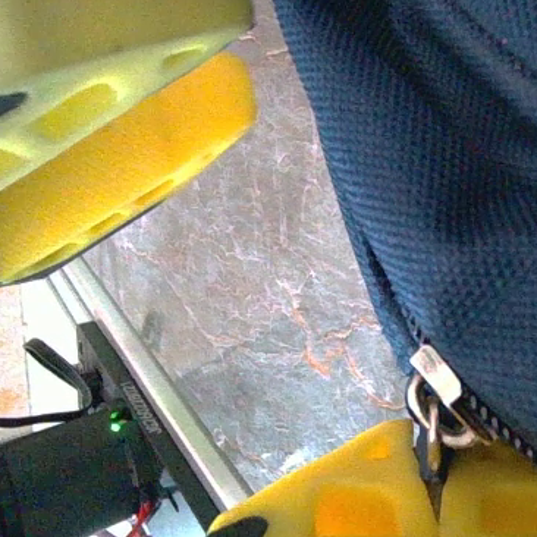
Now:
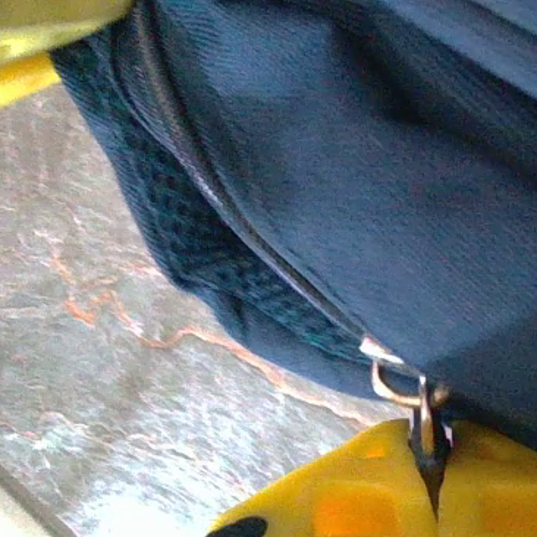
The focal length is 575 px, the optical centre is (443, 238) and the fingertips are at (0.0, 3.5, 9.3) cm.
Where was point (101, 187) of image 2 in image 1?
[333, 240]
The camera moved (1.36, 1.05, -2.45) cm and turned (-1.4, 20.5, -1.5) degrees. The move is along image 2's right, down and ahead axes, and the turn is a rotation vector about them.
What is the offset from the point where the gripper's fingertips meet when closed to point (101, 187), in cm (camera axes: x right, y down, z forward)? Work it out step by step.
In image 1: (333, 240)
Lens distortion: small
With the camera's turn undone = (333, 240) rotated by (1.4, -20.5, 1.5) degrees = (93, 219)
Shift in y = 219 - 187 = 32 px
Pixels from centre = 219 - 238 = -19 px
Depth = (focal length * move down - pixels from centre * move ahead) / shift = (575 * 1.05 - (-19) * (-2.45)) / 32 = (603.75 - 46.55) / 32 = 557.2 / 32 = 17.4 cm
Right of the camera = (x - centre x) * depth / focal length = (101 - 443) * 17.4 / 575 = -10.3 cm
Down from the camera = (y - centre y) * depth / focal length = (187 - 238) * 17.4 / 575 = -1.5 cm
From the fingertips = (right, down, depth) - fingertips = (-10.3, -1.5, 17.4) - (0.0, 3.5, 9.3) = (-10.3, -5.0, 8.1) cm
Is that point where the fingertips would close? no
